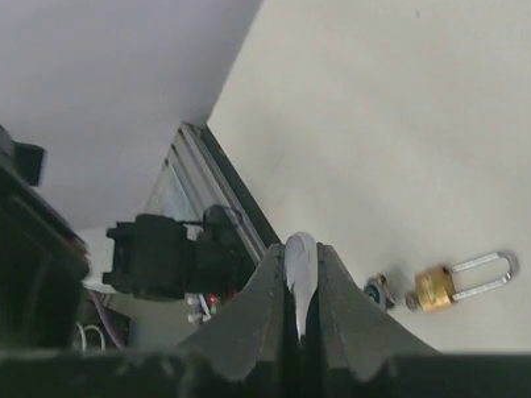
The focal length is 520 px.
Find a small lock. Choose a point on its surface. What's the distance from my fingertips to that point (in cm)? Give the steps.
Where the fingertips would meet: pixel (302, 254), depth ≈ 14.9 cm
Small lock: pixel (435, 291), depth ≈ 37.9 cm
Forward = object depth - fingertip depth = 37.9 - 14.9 = 23.0 cm
Right of the fingertips ≈ 9.6 cm
Down from the fingertips ≈ 5.5 cm
Total distance = sqrt(forward^2 + right^2 + down^2) = sqrt(23.0^2 + 9.6^2 + 5.5^2) = 25.5 cm
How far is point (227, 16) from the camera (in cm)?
77.2
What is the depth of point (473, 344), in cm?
36.0
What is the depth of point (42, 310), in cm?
20.6
